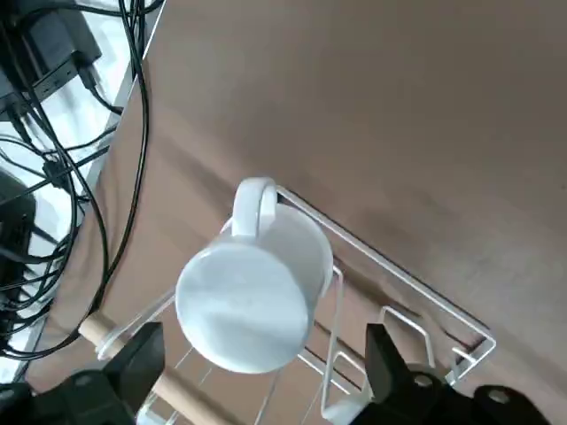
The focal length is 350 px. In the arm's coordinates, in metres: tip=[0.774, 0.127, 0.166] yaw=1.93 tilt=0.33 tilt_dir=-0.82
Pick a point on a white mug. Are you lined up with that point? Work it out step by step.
White mug: at (252, 297)
Spot straight below the gripper: (266, 328)
Error right in the picture ~ -0.006 m
Error up in the picture ~ 0.016 m
Picture right, in the arm's axes = (cos(yaw), sin(yaw)) = (cos(1.93), sin(1.93)) = (-0.352, 0.936)
Picture up, in the arm's axes = (-sin(yaw), cos(yaw)) = (-0.936, -0.352)
Move = error right * picture right + error up * picture up = -0.006 * (-0.352, 0.936) + 0.016 * (-0.936, -0.352) = (-0.013, -0.011) m
Goal = tip + move = (0.774, 0.127) + (-0.013, -0.011) = (0.761, 0.116) m
Length of the move = sqrt((-0.013)**2 + (-0.011)**2) = 0.017 m
Lined up (within 0.02 m)? 0.017 < 0.02, so yes
